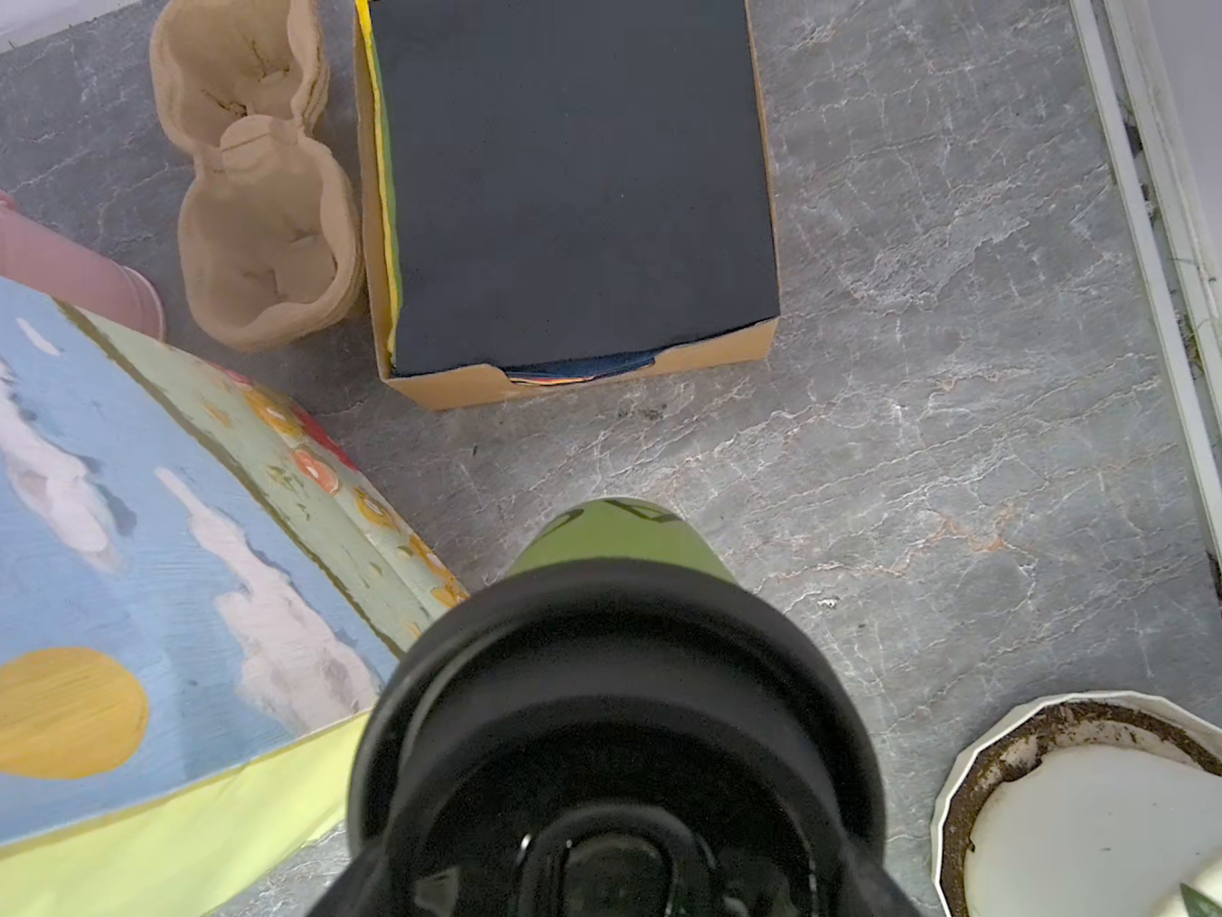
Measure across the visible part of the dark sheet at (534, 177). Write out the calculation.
Physical span ~ 19.5 cm
Edges: (394, 187), (764, 163)
Span in pixels = sqrt((764 - 394)**2 + (187 - 163)**2) = 371 px
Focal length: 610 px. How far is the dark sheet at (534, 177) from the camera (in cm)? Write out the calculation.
Distance = focal length * physical span / span in pixels = 610 * 19.5 / 371 = 32.1 cm
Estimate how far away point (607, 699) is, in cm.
7.8
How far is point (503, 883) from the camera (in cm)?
8.7
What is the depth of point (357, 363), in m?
0.385
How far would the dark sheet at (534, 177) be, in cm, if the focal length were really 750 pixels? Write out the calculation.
Distance = focal length * physical span / span in pixels = 750 * 19.5 / 371 = 39.4 cm
